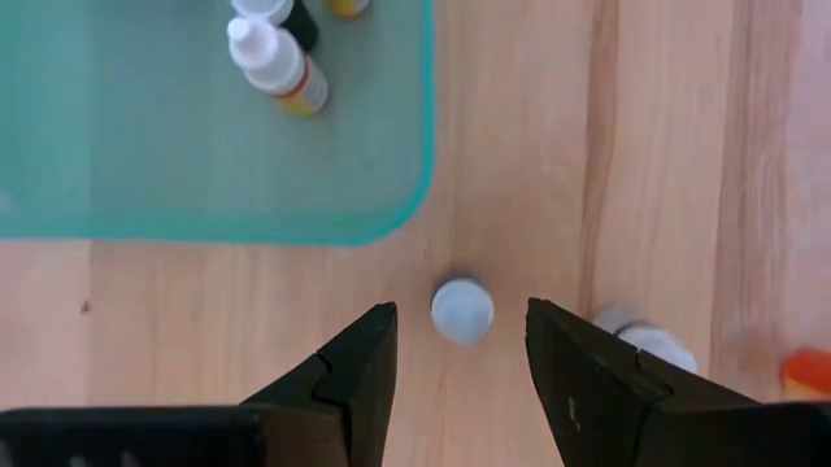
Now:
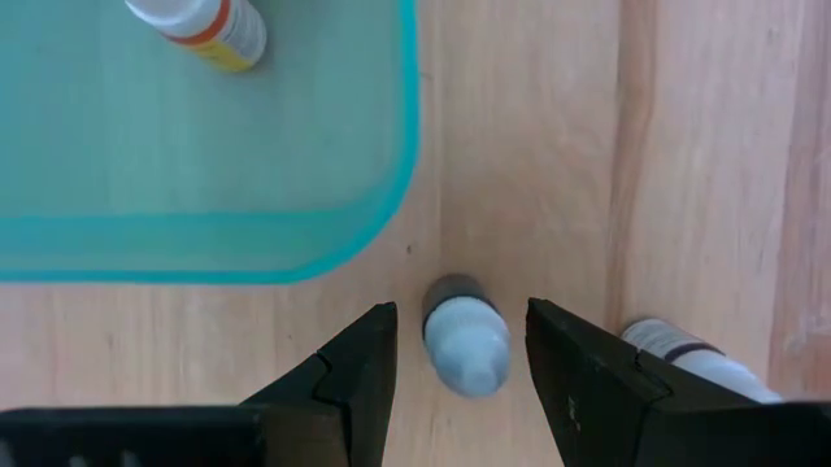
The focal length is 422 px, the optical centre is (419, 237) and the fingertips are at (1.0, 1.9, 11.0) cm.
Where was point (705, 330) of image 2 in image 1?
[660, 318]
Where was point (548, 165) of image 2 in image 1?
[534, 186]
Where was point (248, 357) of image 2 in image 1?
[299, 328]
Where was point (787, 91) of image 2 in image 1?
[717, 138]
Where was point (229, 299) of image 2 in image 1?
[288, 279]
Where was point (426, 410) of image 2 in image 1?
[436, 372]
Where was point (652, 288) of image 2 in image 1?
[616, 283]
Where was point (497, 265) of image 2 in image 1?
[493, 259]
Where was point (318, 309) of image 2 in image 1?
[355, 289]
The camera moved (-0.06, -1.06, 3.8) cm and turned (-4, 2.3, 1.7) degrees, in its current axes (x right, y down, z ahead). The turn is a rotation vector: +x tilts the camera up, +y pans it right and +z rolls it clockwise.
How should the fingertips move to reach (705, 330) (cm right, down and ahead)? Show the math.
Same point in image 1: (660, 318)
Lens distortion: small
With the camera's turn undone = (660, 318) rotated by (4, -2.3, -1.7) degrees = (638, 280)
Shift in x = 638 - 705 = -67 px
Pixels from centre = 638 - 419 = 219 px
Depth = (focal length × move right - pixels from centre × move ahead) / shift = (422 × (-0.06) - 219 × 3.8) / (-67) = (-25.32 - 832.2) / (-67) = -857.52 / (-67) = 12.8 cm
Right of the camera = (x - centre x) × depth / focal length = (705 - 419) × 12.8 / 422 = 8.7 cm
Down from the camera = (y - centre y) × depth / focal length = (330 - 237) × 12.8 / 422 = 2.8 cm
Offset = (right, down, depth) - fingertips = (8.7, 2.8, 12.8) - (1.0, 1.9, 11.0) = (7.7, 0.9, 1.8) cm
Between the fingers? no
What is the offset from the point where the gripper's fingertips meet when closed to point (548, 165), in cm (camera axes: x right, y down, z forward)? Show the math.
Same point in image 1: (534, 186)
Lens distortion: small
With the camera's turn undone = (534, 186) rotated by (4, -2.3, -1.7) degrees = (515, 153)
Shift in x = 515 - 548 = -33 px
Pixels from centre = 515 - 419 = 96 px
Depth = (focal length × move right - pixels from centre × move ahead) / shift = (422 × (-0.06) - 96 × 3.8) / (-33) = (-25.32 - 364.8) / (-33) = -390.12 / (-33) = 11.8 cm
Right of the camera = (x - centre x) × depth / focal length = (548 - 419) × 11.8 / 422 = 3.6 cm
Down from the camera = (y - centre y) × depth / focal length = (165 - 237) × 11.8 / 422 = -2.0 cm
Offset = (right, down, depth) - fingertips = (3.6, -2.0, 11.8) - (1.0, 1.9, 11.0) = (2.6, -3.9, 0.8) cm
Between the fingers? no
